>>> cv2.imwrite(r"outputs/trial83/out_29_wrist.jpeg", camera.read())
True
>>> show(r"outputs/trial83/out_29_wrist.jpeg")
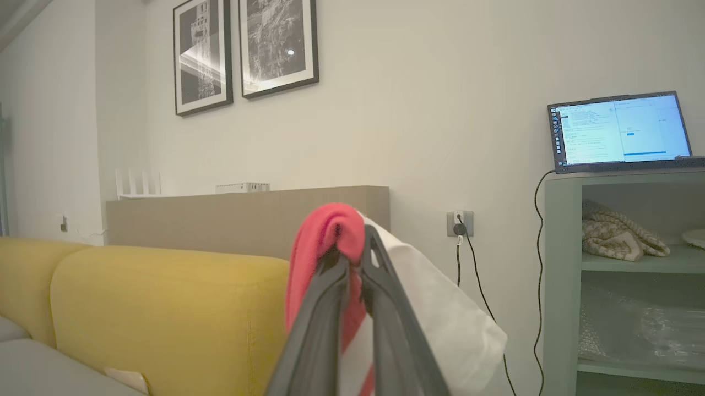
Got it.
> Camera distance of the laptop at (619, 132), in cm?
71.7 cm
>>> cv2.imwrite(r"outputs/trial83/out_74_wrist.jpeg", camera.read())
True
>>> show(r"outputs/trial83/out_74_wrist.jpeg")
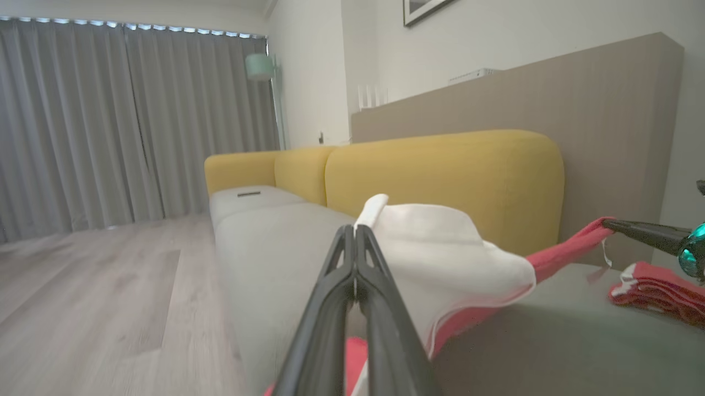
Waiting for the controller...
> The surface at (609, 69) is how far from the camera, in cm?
66.5 cm
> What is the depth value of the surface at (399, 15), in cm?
165.8 cm
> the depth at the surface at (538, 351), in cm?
33.0 cm
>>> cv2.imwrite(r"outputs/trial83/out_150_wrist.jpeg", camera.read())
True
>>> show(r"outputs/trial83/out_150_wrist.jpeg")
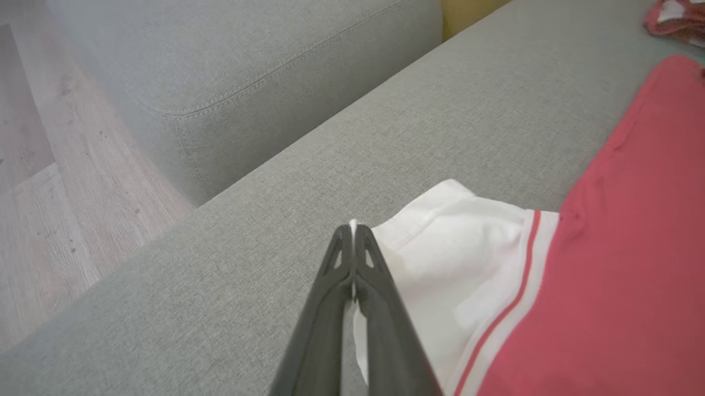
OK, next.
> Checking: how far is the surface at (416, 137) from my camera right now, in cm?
22.0 cm
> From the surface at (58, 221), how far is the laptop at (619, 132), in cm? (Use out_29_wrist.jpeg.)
286.9 cm
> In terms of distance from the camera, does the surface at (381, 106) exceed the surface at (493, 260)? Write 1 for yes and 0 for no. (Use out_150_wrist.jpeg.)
1
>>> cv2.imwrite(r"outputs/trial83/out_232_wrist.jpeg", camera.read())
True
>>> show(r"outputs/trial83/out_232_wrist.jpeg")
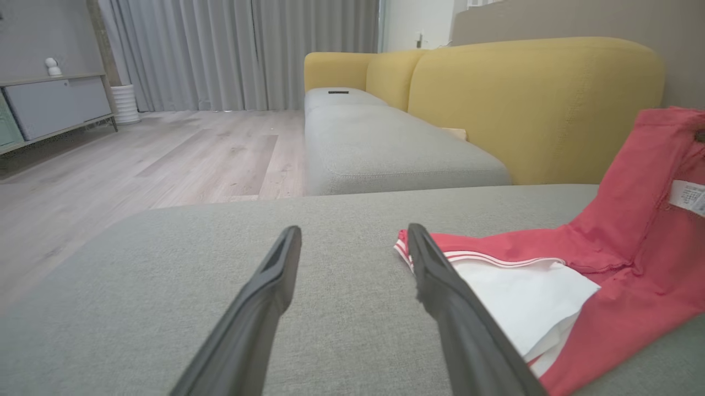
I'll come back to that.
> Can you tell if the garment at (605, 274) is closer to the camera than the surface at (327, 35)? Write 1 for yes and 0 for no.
1
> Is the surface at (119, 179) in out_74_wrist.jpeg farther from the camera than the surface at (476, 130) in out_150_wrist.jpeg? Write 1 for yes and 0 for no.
1
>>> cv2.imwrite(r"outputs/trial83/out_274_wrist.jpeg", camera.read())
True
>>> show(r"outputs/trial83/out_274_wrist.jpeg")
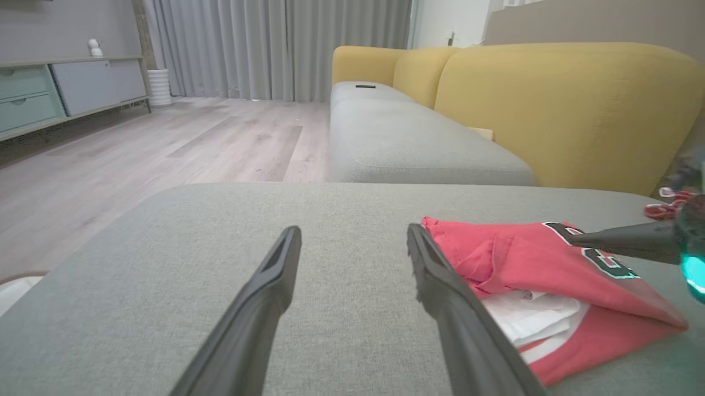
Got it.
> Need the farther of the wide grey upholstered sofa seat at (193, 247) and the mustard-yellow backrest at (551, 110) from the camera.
the mustard-yellow backrest
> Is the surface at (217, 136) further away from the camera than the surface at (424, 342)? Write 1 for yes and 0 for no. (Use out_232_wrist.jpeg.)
1
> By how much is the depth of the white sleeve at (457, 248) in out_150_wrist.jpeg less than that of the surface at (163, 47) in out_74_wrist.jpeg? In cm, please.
268.9 cm
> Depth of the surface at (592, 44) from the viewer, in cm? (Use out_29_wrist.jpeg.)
78.2 cm
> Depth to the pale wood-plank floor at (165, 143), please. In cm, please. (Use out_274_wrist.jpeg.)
178.4 cm
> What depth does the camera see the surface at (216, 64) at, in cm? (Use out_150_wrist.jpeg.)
32.6 cm
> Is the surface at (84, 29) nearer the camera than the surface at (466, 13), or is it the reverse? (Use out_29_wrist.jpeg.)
the surface at (466, 13)
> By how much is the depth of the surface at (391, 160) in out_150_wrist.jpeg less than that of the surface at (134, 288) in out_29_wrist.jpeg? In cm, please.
59.4 cm
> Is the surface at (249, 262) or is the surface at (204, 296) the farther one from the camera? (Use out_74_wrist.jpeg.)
the surface at (204, 296)
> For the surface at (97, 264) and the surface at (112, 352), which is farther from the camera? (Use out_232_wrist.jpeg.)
the surface at (97, 264)
